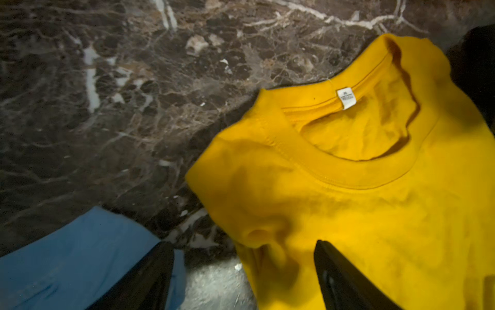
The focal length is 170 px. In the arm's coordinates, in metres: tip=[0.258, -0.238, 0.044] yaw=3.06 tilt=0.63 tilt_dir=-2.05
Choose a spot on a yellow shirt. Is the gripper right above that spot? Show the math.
Yellow shirt: pixel (348, 200)
Going straight down, the gripper lands at: (240, 243)
Error right in the picture ~ 0.087 m
Error up in the picture ~ 0.019 m
Picture right, in the arm's axes = (cos(yaw), sin(yaw)) = (cos(3.06), sin(3.06)) = (-0.997, 0.082)
Picture up, in the arm's axes = (-sin(yaw), cos(yaw)) = (-0.082, -0.997)
Move = error right * picture right + error up * picture up = 0.087 * (-0.997, 0.082) + 0.019 * (-0.082, -0.997) = (-0.088, -0.012) m
Target = tip + move = (0.258, -0.238) + (-0.088, -0.012) = (0.170, -0.250) m
Distance to move = sqrt((-0.088)**2 + (-0.012)**2) = 0.089 m
Lined up (within 0.02 m)? 0.089 >= 0.02, so no
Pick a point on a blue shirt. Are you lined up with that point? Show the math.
Blue shirt: pixel (80, 255)
Going straight down, the gripper lands at: (240, 243)
Error right in the picture ~ -0.085 m
Error up in the picture ~ -0.002 m
Picture right, in the arm's axes = (cos(yaw), sin(yaw)) = (cos(3.06), sin(3.06)) = (-0.997, 0.082)
Picture up, in the arm's axes = (-sin(yaw), cos(yaw)) = (-0.082, -0.997)
Move = error right * picture right + error up * picture up = -0.085 * (-0.997, 0.082) + (-0.002) * (-0.082, -0.997) = (0.085, -0.005) m
Target = tip + move = (0.258, -0.238) + (0.085, -0.005) = (0.343, -0.243) m
Distance to move = sqrt(0.085**2 + (-0.005)**2) = 0.085 m
Lined up (within 0.02 m)? 0.085 >= 0.02, so no
